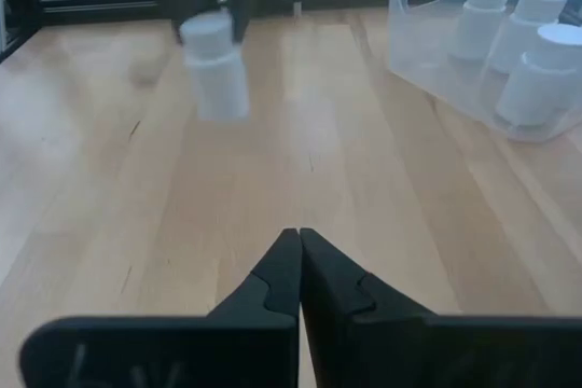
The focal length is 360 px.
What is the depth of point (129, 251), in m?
0.240
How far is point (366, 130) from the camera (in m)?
0.317
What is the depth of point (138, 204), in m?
0.271
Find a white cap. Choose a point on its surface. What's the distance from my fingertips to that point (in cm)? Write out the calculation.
Where the fingertips would meet: at (300, 256), depth ≈ 10.9 cm
White cap: at (205, 28), depth ≈ 23.2 cm
Ahead = object depth - fingertip depth = 23.2 - 10.9 = 12.3 cm
Right of the fingertips ≈ -5.0 cm
Down from the fingertips ≈ -12.9 cm
Distance = sqrt(ahead^2 + right^2 + down^2) = sqrt(12.3^2 + (-5.0)^2 + (-12.9)^2) = 18.5 cm
